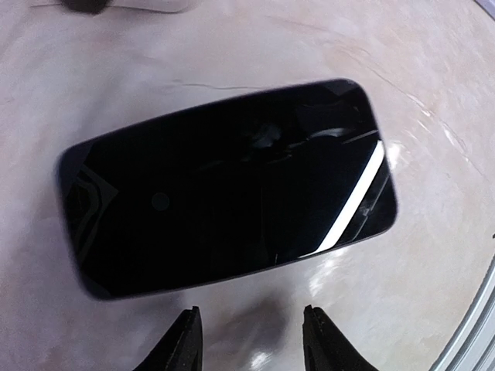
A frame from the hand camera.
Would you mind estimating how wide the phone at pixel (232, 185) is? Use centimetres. 7.4 centimeters.
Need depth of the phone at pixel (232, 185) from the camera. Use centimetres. 11.1 centimeters.
